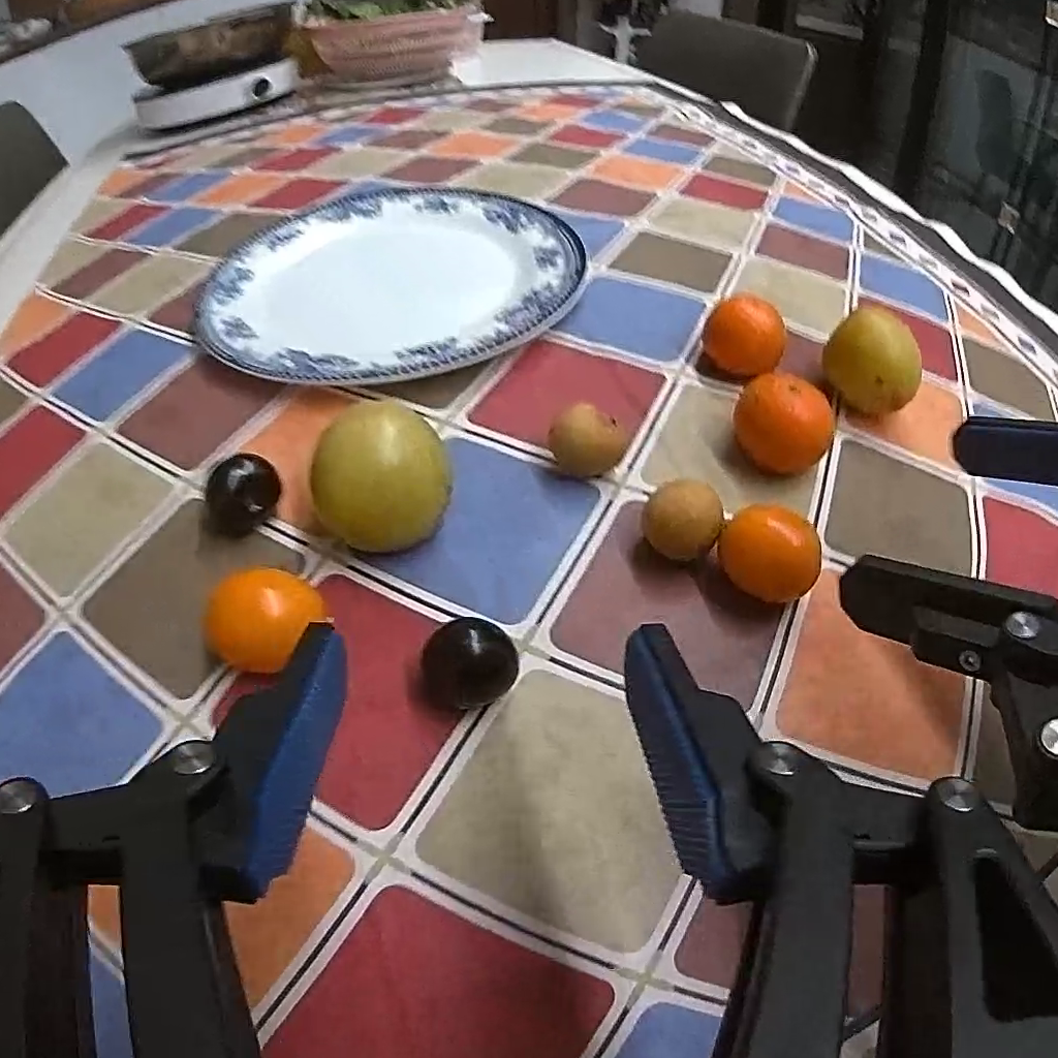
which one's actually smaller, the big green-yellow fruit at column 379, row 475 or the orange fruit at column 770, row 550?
orange fruit
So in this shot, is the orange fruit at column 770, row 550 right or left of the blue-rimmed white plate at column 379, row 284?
right
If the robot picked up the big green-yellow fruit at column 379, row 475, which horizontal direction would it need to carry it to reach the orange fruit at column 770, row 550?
right
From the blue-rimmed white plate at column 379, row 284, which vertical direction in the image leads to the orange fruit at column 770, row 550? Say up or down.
down
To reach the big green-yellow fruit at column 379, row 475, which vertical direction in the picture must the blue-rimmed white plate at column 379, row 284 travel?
down
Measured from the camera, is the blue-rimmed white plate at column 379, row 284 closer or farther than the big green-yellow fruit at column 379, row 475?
farther
